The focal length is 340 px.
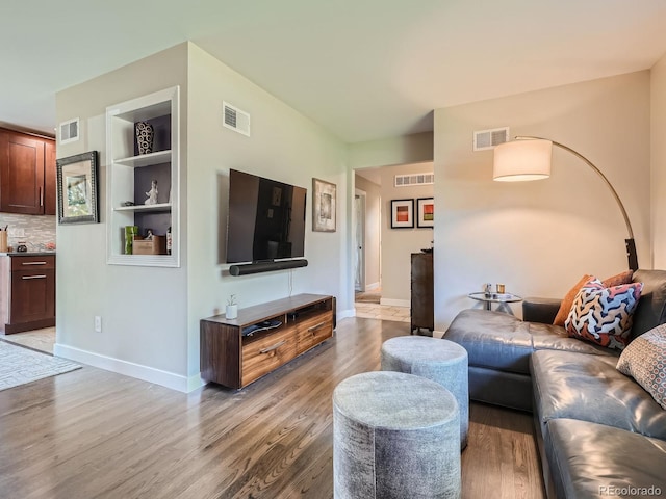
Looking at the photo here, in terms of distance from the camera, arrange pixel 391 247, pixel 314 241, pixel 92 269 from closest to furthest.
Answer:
1. pixel 92 269
2. pixel 314 241
3. pixel 391 247

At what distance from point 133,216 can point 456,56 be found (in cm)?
303

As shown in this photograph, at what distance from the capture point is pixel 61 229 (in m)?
3.24

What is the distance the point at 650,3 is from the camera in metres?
2.07

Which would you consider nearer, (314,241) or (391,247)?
(314,241)

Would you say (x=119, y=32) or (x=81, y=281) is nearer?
(x=119, y=32)

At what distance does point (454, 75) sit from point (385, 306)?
3.91 metres

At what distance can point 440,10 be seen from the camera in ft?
6.98

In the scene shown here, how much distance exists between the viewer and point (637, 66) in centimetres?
286

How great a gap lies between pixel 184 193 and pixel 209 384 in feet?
4.80

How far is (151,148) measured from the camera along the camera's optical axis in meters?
2.81

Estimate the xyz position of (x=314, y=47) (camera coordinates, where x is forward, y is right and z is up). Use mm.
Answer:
(2520, -136, 1513)

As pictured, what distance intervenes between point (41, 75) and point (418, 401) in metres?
3.92

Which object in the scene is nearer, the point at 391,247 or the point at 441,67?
the point at 441,67

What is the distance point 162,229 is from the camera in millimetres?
2867

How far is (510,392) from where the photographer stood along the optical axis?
213 centimetres

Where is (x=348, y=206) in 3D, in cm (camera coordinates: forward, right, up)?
(502, 22, 64)

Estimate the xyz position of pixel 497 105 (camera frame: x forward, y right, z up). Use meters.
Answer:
(3.47, 1.70, 1.48)

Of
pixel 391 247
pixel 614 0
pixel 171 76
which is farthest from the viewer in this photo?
pixel 391 247

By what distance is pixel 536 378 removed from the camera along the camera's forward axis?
174cm

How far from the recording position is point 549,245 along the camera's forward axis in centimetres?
328

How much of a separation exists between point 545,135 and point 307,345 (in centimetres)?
309

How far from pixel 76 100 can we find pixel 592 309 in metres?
4.48
